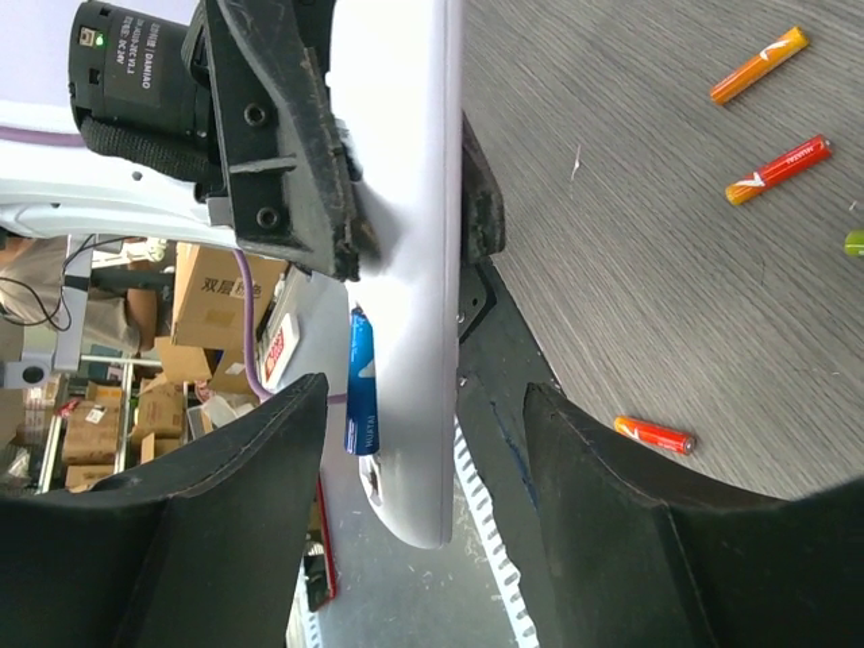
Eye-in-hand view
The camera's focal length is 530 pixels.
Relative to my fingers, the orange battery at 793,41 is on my right.
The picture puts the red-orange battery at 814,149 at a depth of 22 cm.
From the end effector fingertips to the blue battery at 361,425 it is 2 cm.
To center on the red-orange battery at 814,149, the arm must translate right.
